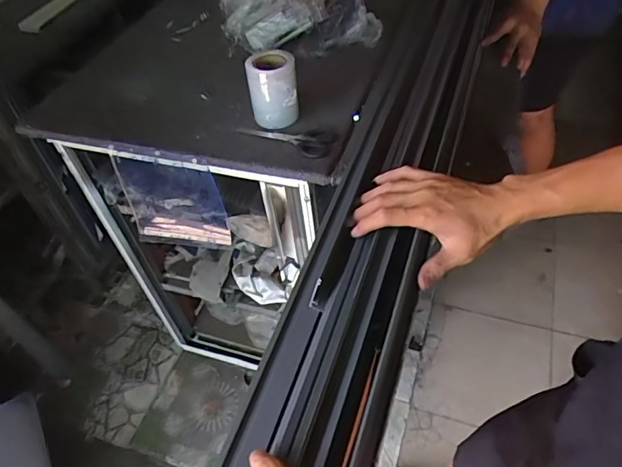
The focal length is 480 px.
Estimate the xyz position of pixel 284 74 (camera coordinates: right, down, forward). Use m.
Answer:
(-0.041, -0.240, 0.719)

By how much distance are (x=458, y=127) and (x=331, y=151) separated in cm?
19.8

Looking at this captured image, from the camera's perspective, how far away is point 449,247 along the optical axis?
49.8 centimetres

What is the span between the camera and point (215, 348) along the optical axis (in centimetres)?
150.6

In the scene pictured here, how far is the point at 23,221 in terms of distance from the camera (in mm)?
1476

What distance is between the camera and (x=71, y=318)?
1.709 metres

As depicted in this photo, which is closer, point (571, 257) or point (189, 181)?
point (189, 181)

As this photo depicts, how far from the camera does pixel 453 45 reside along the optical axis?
77.8 cm

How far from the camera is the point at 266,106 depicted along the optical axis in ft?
2.533

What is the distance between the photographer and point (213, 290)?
46.52 inches

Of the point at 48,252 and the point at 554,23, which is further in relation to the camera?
the point at 48,252

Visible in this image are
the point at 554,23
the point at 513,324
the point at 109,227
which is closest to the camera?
the point at 109,227

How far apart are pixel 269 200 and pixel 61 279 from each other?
44.62 inches

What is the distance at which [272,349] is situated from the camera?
51.3 centimetres

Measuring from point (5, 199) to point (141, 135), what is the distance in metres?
0.858

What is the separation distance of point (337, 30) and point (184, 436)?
1.258 metres

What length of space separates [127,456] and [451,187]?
1419 millimetres

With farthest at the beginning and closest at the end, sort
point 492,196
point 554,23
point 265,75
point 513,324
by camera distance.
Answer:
point 513,324
point 554,23
point 265,75
point 492,196

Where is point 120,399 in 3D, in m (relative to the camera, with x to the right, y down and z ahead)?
(-0.640, 0.555, 1.597)

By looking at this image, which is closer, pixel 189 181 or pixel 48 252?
pixel 189 181

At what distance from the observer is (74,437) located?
1510 millimetres

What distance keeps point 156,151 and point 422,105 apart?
0.424m

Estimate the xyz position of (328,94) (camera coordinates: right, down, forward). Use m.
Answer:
(0.033, -0.264, 0.902)
